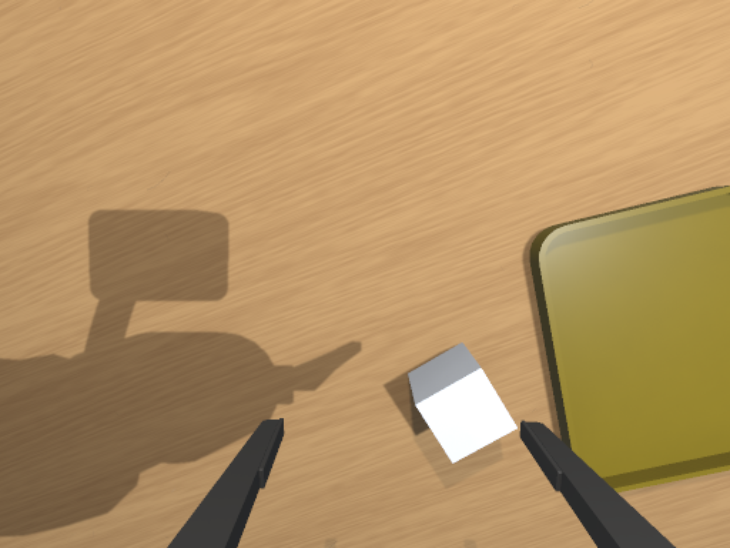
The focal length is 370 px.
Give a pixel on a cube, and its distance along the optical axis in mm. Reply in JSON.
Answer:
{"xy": [459, 403], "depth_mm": 195}

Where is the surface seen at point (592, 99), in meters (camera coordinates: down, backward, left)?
(-0.098, -0.208, -0.128)

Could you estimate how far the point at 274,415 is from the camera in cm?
24.0

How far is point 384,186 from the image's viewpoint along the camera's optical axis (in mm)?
217

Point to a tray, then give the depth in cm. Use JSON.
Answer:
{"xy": [640, 337], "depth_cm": 22.5}

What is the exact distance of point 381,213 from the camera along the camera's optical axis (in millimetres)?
219

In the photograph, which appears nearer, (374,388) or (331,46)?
(331,46)

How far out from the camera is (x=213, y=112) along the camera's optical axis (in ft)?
0.696

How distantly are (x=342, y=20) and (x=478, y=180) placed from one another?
11.6cm

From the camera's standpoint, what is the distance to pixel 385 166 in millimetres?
215

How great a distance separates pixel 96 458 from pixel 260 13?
0.297m

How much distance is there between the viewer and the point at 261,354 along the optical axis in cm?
23.4

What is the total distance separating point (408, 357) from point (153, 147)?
198 millimetres

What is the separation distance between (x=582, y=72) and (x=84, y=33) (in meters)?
0.279

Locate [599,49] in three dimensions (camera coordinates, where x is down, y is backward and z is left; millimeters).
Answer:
(-124, -204, -130)

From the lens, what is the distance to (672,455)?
0.237 meters

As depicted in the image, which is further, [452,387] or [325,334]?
[325,334]

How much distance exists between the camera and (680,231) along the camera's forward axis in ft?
0.707
